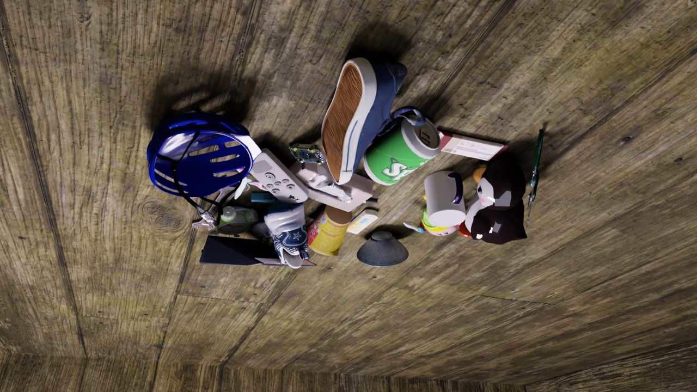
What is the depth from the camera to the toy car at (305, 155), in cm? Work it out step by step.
Edges: (290, 151), (324, 154)
True size parallel to the image plane ≈ 6.6 cm
Size in pixels = √((324 - 290)² + (154 - 151)²) = 34 px
Focal length ≈ 500 px
Distance = focal length × true size / size in pixels = 500 × 6.6 / 34 = 97.1 cm
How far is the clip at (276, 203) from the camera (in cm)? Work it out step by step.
Edges: (251, 192), (298, 206)
True size parallel to the image plane ≈ 11.2 cm
Size in pixels = √((298 - 251)² + (206 - 192)²) = 49 px
Distance = focal length × true size / size in pixels = 500 × 11.2 / 49 = 114.3 cm
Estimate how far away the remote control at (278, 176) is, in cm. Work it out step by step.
Edges: (256, 156), (303, 202)
True size parallel to the image plane ≈ 13.1 cm
Size in pixels = √((303 - 256)² + (202 - 156)²) = 66 px
Distance = focal length × true size / size in pixels = 500 × 13.1 / 66 = 99.2 cm
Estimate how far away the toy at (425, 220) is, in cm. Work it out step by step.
Edges: (403, 223), (459, 224)
True size parallel to the image plane ≈ 13.3 cm
Size in pixels = √((459 - 403)² + (224 - 223)²) = 56 px
Distance = focal length × true size / size in pixels = 500 × 13.3 / 56 = 118.8 cm
